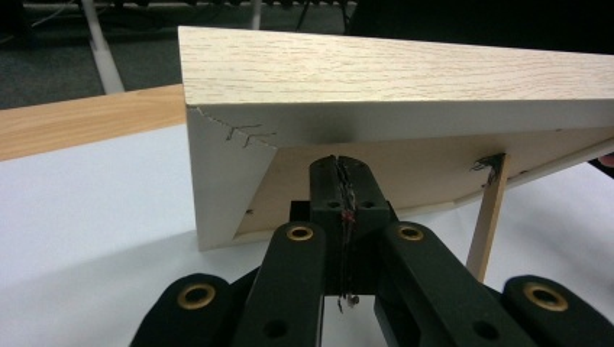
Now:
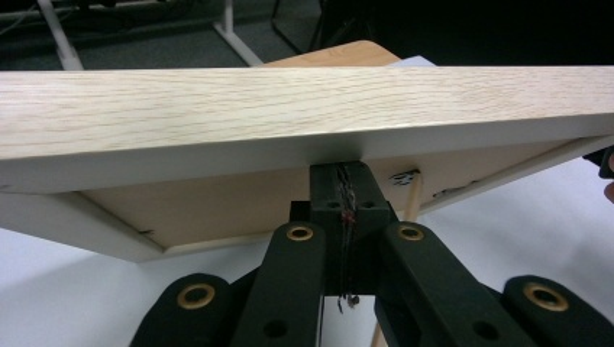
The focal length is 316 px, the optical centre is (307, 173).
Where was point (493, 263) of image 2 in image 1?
[526, 264]
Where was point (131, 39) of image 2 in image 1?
[160, 38]
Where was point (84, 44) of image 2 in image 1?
[116, 38]
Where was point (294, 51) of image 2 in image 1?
hidden
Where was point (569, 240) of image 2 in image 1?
[599, 251]
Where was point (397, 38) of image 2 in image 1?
hidden
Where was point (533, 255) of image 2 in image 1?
[564, 261]
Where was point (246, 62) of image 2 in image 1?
hidden
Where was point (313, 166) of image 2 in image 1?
on the gripper
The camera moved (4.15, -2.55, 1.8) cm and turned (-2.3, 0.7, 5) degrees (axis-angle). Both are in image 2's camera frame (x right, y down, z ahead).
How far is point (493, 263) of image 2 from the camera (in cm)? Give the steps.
Same point in image 1: (526, 264)
Lens distortion: small
With the camera's turn undone = (526, 264) rotated by (2.3, -0.7, -5) degrees = (525, 231)
Disparity in x = 525 − 493 = 32 px
Pixels from centre = 525 − 307 = 218 px
Depth = (focal length × move right − pixels from centre × move ahead) ÷ disparity = (316 × 4.15 − 218 × 1.8) ÷ 32 = (1311.4 − 392.4) ÷ 32 = 919 ÷ 32 = 28.7 cm
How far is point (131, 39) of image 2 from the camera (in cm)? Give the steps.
Same point in image 1: (160, 38)
Lens distortion: small
With the camera's turn undone = (160, 38) rotated by (2.3, -0.7, -5) degrees = (141, 36)
Disparity in x = 141 − 131 = 10 px
Pixels from centre = 141 − 307 = -166 px
Depth = (focal length × move right − pixels from centre × move ahead) ÷ disparity = (316 × 4.15 − (-166) × 1.8) ÷ 10 = (1311.4 − (-298.8)) ÷ 10 = 1610.2 ÷ 10 = 161.0 cm
